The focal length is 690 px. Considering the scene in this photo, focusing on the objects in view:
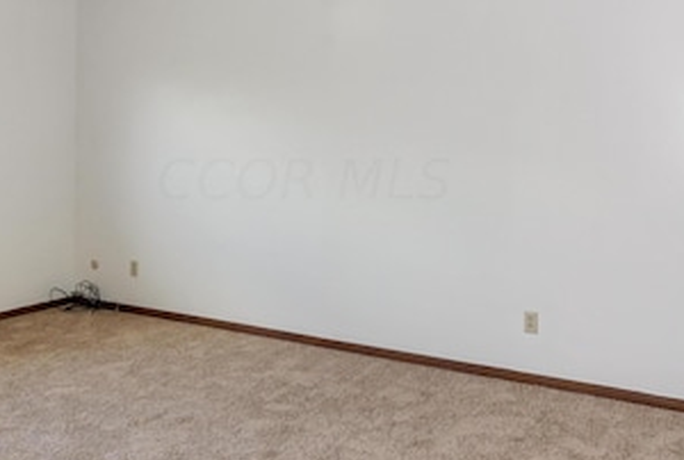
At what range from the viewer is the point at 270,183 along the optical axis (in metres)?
4.41

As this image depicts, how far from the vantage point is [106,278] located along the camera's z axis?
5.12 metres

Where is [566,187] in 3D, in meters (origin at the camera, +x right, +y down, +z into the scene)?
(1.12, -0.22, 3.56)

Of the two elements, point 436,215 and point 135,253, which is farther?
point 135,253

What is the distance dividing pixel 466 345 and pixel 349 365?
65 centimetres

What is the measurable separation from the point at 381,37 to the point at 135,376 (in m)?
2.31

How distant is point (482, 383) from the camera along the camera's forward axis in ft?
12.1

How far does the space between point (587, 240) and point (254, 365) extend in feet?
6.17

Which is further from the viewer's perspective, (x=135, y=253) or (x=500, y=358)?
(x=135, y=253)

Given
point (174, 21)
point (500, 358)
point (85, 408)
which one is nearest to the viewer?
point (85, 408)

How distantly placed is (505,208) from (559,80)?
2.32 feet

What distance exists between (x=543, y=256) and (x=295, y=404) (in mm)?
1467

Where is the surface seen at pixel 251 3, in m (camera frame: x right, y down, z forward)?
(-0.59, -1.46, 4.33)

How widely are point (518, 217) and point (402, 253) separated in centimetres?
70

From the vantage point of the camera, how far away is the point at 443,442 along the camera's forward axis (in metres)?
2.95

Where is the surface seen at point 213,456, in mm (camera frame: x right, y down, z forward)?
(-509, 873, 2749)

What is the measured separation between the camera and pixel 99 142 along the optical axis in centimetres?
504

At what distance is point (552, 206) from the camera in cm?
360

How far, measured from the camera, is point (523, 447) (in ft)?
9.60

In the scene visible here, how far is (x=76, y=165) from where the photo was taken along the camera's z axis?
5164 mm

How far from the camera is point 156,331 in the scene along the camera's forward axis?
14.9ft

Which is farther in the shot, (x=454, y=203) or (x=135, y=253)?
(x=135, y=253)

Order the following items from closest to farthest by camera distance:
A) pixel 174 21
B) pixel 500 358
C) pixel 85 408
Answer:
pixel 85 408, pixel 500 358, pixel 174 21
